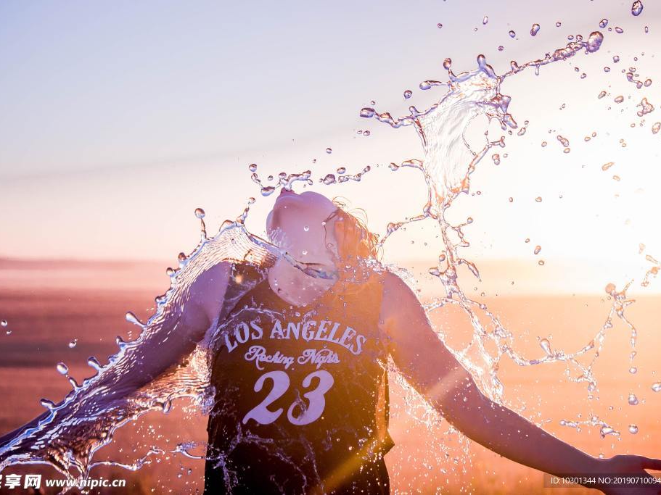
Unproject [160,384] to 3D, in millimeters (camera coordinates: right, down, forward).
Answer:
(-790, 639, 2658)

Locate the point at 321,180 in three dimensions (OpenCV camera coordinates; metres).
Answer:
(-0.05, -0.35, 2.98)

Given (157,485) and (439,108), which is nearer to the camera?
(439,108)

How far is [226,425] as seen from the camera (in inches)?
94.5

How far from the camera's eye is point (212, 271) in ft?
8.69

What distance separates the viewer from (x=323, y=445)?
2316 millimetres

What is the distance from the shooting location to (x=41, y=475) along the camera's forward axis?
4160 millimetres

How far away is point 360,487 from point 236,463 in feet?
1.67

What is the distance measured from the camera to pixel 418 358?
8.09 feet

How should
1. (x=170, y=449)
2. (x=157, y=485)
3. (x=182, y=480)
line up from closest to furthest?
(x=170, y=449) < (x=182, y=480) < (x=157, y=485)

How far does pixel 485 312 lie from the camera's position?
10.3 feet

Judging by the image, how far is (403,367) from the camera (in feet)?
8.27

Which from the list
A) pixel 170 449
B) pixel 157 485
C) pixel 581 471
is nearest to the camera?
pixel 581 471

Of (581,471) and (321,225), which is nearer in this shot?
(581,471)

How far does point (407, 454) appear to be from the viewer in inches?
158

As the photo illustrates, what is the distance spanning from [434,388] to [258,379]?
0.76 m

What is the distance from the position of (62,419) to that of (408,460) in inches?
98.1

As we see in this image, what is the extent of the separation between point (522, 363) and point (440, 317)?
0.50 m

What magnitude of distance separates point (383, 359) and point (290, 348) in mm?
422

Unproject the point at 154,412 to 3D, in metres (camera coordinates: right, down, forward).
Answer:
(-0.89, 0.83, 2.88)

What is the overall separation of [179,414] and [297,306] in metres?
1.05

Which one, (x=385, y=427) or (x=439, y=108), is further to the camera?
(x=439, y=108)

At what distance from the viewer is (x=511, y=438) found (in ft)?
7.38
